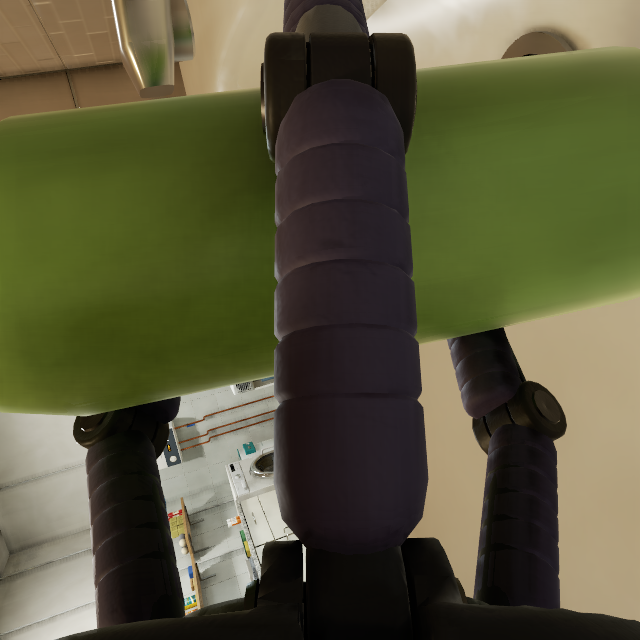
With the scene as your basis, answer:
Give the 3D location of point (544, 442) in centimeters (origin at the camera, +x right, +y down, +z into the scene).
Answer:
(4.6, 2.5, 11.2)

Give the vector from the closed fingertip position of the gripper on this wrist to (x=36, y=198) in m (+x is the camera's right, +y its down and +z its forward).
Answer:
(-0.039, 0.008, -0.054)

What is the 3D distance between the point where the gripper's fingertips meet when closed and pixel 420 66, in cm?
25.5

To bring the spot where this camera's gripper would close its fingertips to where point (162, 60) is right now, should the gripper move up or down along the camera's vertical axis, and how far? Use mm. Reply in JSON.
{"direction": "up", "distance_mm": 61}

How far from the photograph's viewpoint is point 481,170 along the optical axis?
8.6 centimetres

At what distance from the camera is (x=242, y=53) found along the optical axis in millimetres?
385

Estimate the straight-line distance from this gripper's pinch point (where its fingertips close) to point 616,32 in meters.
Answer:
0.16

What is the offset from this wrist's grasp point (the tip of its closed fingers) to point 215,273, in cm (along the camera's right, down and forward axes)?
(-1.5, 1.8, -4.9)

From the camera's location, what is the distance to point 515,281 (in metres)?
0.09

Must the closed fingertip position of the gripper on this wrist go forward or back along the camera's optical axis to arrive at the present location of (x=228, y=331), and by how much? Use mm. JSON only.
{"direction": "back", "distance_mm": 44}

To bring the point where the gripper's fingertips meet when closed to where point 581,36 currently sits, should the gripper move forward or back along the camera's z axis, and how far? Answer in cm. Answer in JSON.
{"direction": "forward", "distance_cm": 9.6}

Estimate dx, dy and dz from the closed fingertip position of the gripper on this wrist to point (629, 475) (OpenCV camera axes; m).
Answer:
(0.115, 0.083, 0.073)

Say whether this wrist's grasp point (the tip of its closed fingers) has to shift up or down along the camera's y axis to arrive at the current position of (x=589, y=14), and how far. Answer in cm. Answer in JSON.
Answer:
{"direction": "up", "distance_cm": 9.8}

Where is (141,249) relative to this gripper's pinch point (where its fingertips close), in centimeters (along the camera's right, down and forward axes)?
(-2.5, 1.5, -5.2)

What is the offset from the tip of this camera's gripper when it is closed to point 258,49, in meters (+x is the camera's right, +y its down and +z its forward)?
(-0.042, -0.162, 0.247)

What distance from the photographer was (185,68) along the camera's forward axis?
59.5 centimetres

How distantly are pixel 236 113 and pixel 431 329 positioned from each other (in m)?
0.05

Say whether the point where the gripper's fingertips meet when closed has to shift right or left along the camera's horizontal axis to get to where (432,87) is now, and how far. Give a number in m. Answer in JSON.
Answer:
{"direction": "right", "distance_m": 0.019}

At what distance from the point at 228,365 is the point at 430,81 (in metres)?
0.06

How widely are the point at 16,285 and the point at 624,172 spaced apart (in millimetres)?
96
